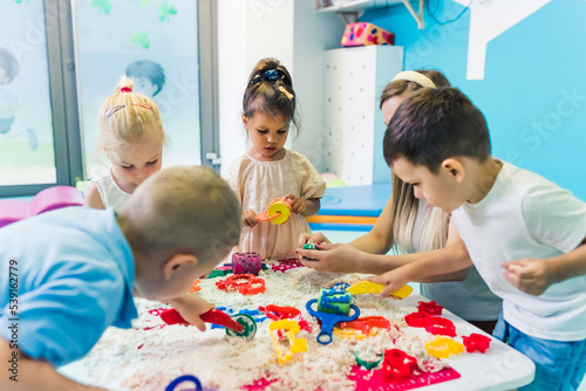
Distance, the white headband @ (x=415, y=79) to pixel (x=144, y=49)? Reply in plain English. Roughly 2.47 m in a straight line.
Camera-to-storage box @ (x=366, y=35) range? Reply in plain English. Maybe 3.87 m.
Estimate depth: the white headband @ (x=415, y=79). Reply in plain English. Roughly 1.94 m from the viewpoint.
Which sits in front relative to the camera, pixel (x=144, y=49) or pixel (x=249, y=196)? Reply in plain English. Pixel (x=249, y=196).
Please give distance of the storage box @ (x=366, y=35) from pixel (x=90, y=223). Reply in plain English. Roughly 2.71 m in a straight line.
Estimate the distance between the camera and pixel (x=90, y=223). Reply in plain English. 1.40 m from the camera.
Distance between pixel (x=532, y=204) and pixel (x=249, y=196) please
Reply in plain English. I'd say 0.88 m.
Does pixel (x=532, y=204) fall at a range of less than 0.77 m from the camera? Nope
